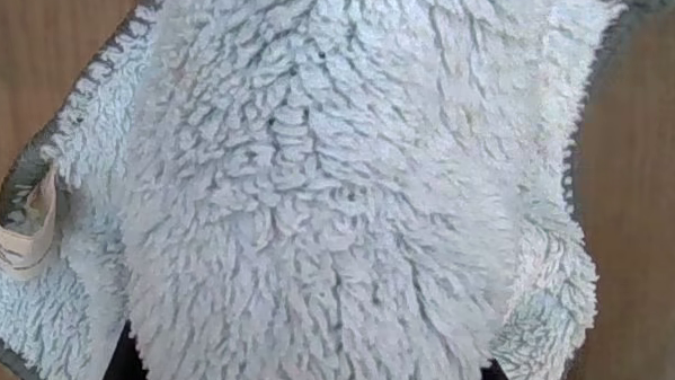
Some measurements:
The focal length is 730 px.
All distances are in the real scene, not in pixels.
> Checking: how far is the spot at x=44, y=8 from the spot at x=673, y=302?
approximately 45.3 cm
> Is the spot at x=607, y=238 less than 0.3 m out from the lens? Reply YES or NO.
NO
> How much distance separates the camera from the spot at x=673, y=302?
approximately 53.7 cm
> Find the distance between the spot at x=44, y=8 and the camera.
approximately 42.3 cm
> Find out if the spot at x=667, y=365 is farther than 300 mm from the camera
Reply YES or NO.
YES
